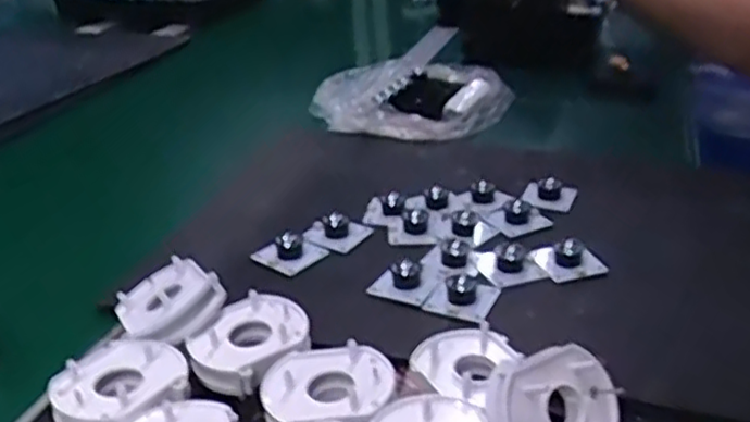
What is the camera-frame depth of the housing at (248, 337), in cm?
45.4
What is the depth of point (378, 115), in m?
0.864
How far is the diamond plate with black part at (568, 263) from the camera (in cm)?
55.8
